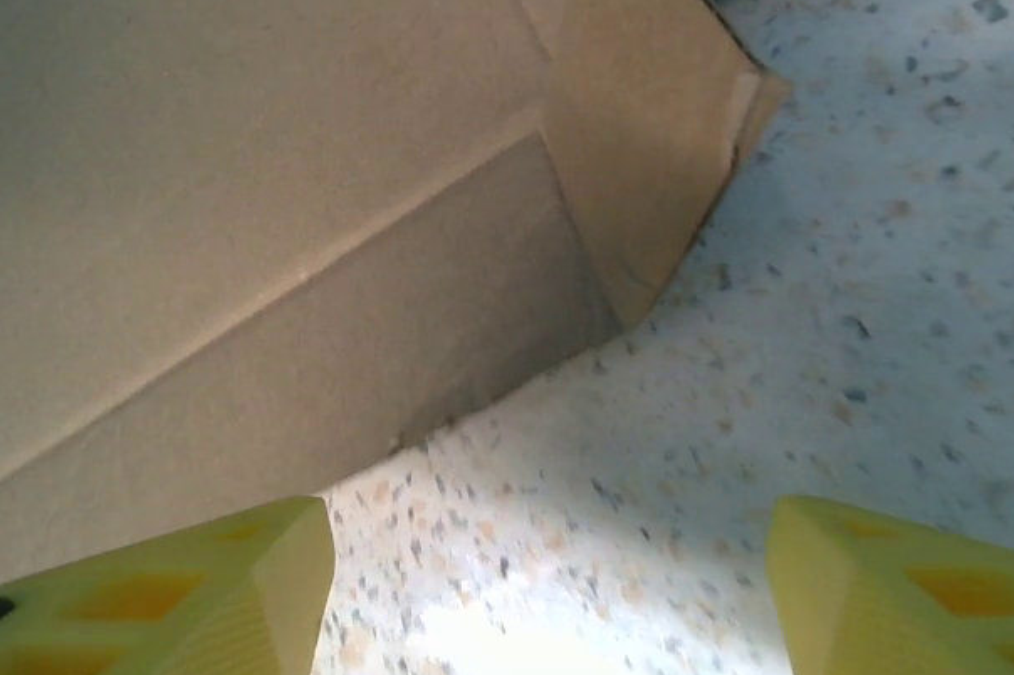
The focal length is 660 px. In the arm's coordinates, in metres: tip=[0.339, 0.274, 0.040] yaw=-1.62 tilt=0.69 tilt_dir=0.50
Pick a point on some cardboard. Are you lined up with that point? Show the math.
Cardboard: at (351, 156)
Going straight down, the gripper lands at: (607, 494)
Offset right in the picture ≈ -0.056 m
Offset up in the picture ≈ 0.069 m
Picture right, in the arm's axes = (cos(yaw), sin(yaw)) = (cos(-1.62), sin(-1.62)) = (-0.049, -0.999)
Picture up, in the arm's axes = (-sin(yaw), cos(yaw)) = (0.999, -0.049)
Move = offset right * picture right + offset up * picture up = -0.056 * (-0.049, -0.999) + 0.069 * (0.999, -0.049) = (0.072, 0.053) m
Goal = tip + move = (0.339, 0.274) + (0.072, 0.053) = (0.411, 0.327) m
Length of the move = sqrt(0.072^2 + 0.053^2) = 0.089 m
Lined up (within 0.02 m)? 0.089 >= 0.02, so no
